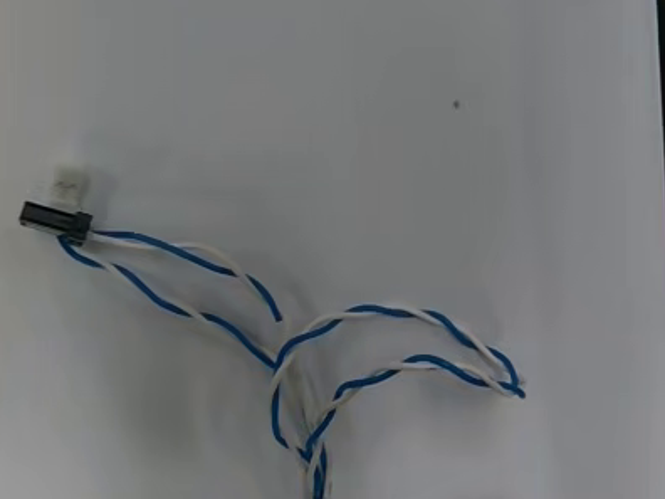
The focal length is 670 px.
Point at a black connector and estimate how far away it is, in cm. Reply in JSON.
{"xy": [74, 227], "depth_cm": 11.0}
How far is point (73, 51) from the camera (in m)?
0.111
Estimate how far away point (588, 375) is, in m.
0.122
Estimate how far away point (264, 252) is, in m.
0.117
